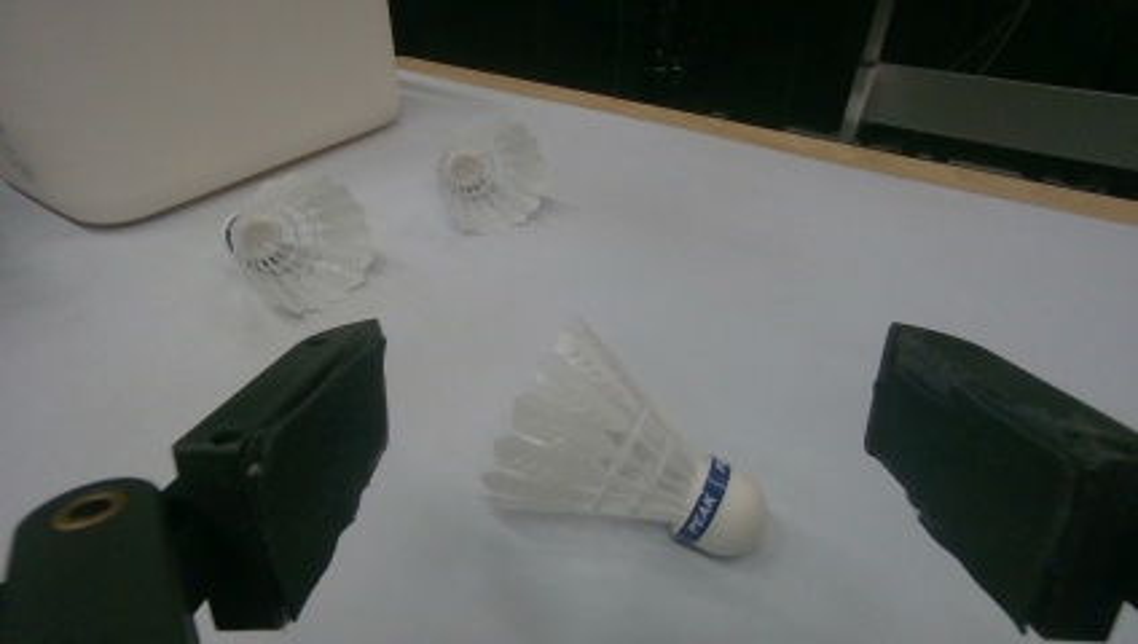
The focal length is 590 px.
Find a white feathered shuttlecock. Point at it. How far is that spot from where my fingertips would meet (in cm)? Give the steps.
Where the fingertips would meet: pixel (614, 355), depth ≈ 11.2 cm
White feathered shuttlecock: pixel (299, 234), depth ≈ 27.9 cm
Ahead = object depth - fingertip depth = 27.9 - 11.2 = 16.7 cm
Right of the fingertips ≈ -13.8 cm
Down from the fingertips ≈ -4.8 cm
Distance = √(ahead² + right² + down²) = √(16.7² + (-13.8)² + (-4.8)²) = 22.2 cm
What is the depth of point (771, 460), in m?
0.204
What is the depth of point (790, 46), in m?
1.603
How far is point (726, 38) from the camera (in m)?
1.703
